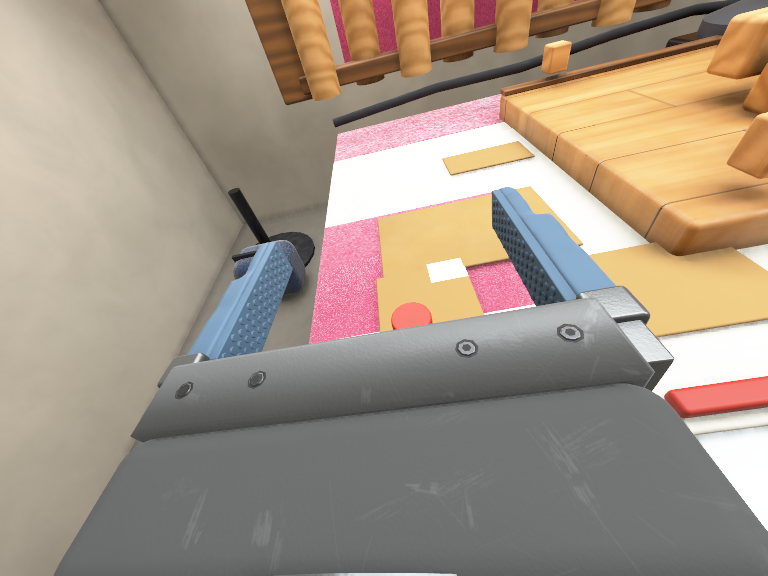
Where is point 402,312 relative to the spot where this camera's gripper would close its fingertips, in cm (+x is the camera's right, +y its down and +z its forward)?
(1.3, 4.4, 3.5)

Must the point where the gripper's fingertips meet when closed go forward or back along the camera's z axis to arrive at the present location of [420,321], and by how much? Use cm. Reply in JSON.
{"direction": "forward", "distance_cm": 2.8}

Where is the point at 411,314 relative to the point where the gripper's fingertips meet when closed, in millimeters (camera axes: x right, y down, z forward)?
(18, 46, 33)

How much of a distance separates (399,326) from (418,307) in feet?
0.061

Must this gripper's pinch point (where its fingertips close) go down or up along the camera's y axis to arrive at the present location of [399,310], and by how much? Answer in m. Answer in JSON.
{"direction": "down", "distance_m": 0.043}

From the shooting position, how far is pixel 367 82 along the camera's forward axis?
1152mm

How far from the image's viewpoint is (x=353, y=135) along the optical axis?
0.855 metres

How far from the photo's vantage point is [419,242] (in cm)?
43.3

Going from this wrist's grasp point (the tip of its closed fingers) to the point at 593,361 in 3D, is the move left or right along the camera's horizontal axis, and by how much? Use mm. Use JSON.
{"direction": "right", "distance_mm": 40}

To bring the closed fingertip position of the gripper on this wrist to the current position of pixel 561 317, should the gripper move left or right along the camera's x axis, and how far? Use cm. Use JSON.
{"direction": "right", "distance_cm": 3.9}

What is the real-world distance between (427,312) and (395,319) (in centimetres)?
2.1

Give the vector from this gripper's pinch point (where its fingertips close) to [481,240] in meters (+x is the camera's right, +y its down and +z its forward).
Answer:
(0.139, -0.038, 0.257)

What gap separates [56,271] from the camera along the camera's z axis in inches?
39.26

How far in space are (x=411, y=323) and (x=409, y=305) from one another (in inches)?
0.58

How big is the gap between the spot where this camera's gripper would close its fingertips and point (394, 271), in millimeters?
249

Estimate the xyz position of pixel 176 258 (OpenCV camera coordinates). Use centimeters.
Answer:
(-109.6, -15.6, 152.9)

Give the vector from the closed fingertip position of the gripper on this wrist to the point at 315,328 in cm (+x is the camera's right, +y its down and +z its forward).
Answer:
(-8.6, 8.0, 21.3)

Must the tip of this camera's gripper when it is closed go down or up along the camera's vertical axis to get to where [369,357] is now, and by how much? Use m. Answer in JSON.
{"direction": "down", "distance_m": 0.045}

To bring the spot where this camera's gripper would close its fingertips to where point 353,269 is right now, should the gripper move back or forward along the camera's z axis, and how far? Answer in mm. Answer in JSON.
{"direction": "forward", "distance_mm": 278}

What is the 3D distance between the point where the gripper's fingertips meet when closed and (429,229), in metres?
0.313
